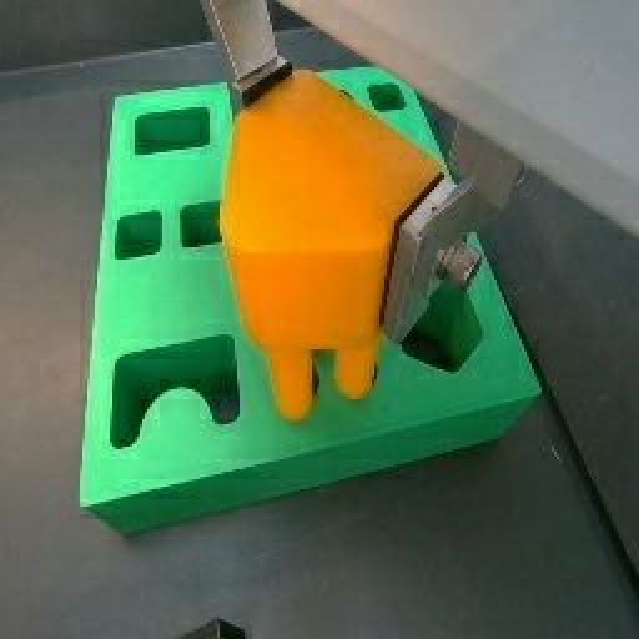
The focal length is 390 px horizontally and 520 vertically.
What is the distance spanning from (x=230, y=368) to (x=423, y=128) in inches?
7.54

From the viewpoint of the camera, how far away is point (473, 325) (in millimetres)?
225

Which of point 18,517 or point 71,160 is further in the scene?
point 71,160

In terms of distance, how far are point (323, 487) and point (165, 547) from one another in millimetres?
90

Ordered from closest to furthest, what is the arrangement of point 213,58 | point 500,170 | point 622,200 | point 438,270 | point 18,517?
point 622,200
point 500,170
point 438,270
point 18,517
point 213,58

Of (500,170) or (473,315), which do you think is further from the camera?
(473,315)

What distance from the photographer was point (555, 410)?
249 millimetres

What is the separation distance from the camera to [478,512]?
0.736 ft

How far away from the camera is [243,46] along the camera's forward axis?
0.447 ft

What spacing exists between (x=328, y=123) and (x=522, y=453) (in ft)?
0.66

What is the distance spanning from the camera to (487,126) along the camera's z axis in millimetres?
70

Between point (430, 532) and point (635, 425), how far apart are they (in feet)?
0.41

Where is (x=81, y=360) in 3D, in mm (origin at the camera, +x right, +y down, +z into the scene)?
(-152, 20, 255)

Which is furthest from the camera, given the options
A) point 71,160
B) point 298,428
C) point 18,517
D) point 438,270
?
point 71,160

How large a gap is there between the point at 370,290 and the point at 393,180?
0.03 m

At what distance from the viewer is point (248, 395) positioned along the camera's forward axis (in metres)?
0.20

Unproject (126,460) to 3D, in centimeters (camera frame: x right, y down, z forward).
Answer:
(-8.7, 4.9, 18.0)

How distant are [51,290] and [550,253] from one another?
1.148 feet

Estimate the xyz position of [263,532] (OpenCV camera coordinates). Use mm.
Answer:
(-27, 89, 216)

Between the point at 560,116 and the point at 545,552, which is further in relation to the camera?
the point at 545,552

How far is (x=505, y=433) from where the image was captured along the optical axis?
24.5 centimetres

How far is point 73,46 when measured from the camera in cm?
38.3

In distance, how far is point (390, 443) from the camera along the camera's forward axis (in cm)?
20.2
